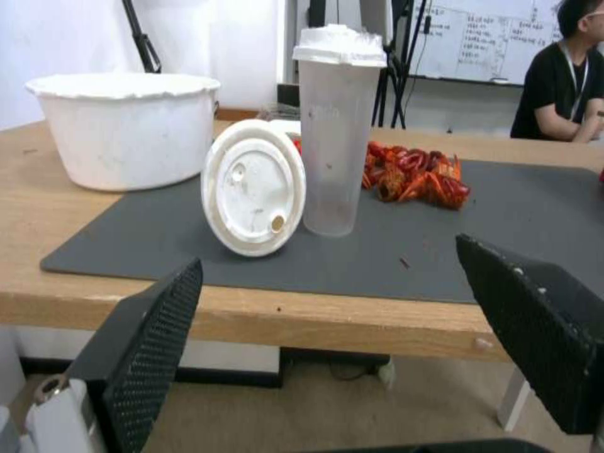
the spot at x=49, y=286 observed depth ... 24.8 centimetres
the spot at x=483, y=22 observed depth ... 231.9 centimetres
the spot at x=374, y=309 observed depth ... 24.3 centimetres
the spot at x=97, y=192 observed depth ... 38.6 centimetres
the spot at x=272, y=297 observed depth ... 24.9 centimetres
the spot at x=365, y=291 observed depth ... 25.7 centimetres
